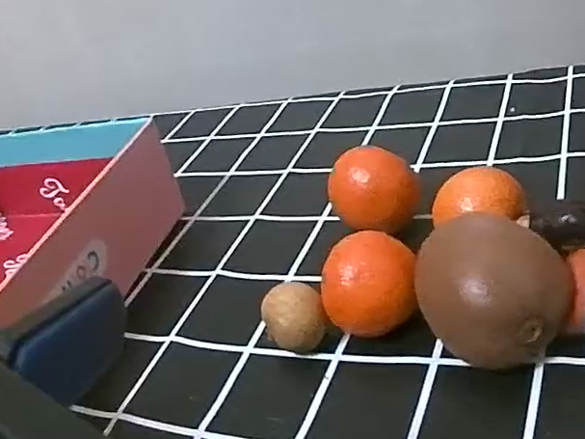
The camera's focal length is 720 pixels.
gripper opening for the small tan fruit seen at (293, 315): 2.4 cm
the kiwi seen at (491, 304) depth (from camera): 22.5 cm
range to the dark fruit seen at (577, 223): 25.2 cm
